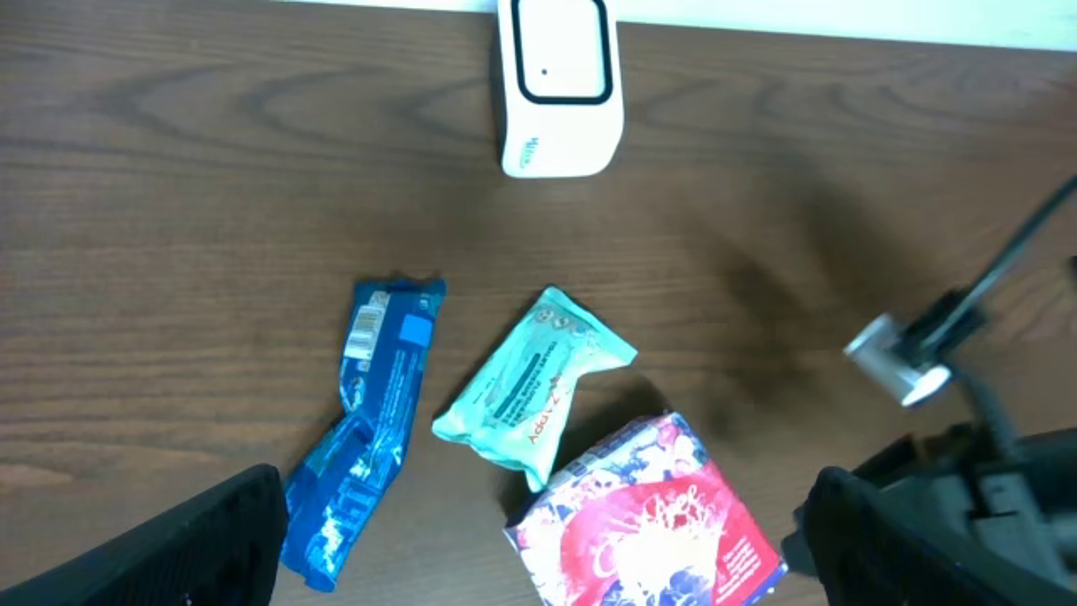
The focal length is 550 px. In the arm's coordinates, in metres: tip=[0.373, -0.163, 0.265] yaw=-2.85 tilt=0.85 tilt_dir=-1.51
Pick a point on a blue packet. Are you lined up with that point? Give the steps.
Blue packet: at (339, 485)
Where the gripper would land if lowered straight down: (428, 508)
Offset right in the picture ~ -0.053 m
Offset up in the picture ~ 0.012 m
Picture right, in the arm's axes = (cos(yaw), sin(yaw)) = (cos(-2.85), sin(-2.85)) = (-0.958, -0.287)
Picture up, in the arm's axes = (-sin(yaw), cos(yaw)) = (0.287, -0.958)
Move = offset right * picture right + offset up * picture up = -0.053 * (-0.958, -0.287) + 0.012 * (0.287, -0.958) = (0.054, 0.004) m
Goal = tip + move = (0.373, -0.163) + (0.054, 0.004) = (0.427, -0.159) m
Length of the move = sqrt(0.054**2 + 0.004**2) = 0.054 m
Lined up (within 0.02 m)? 0.054 >= 0.02, so no
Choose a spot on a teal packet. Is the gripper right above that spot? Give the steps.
Teal packet: at (507, 418)
Where the gripper would land if lowered straight down: (428, 508)
Offset right in the picture ~ 0.044 m
Offset up in the picture ~ 0.055 m
Picture right, in the arm's axes = (cos(yaw), sin(yaw)) = (cos(-2.85), sin(-2.85)) = (-0.958, -0.287)
Picture up, in the arm's axes = (-sin(yaw), cos(yaw)) = (0.287, -0.958)
Move = offset right * picture right + offset up * picture up = 0.044 * (-0.958, -0.287) + 0.055 * (0.287, -0.958) = (-0.026, -0.065) m
Goal = tip + move = (0.373, -0.163) + (-0.026, -0.065) = (0.347, -0.228) m
Length of the move = sqrt((-0.026)**2 + (-0.065)**2) = 0.070 m
Lined up (within 0.02 m)? 0.070 >= 0.02, so no
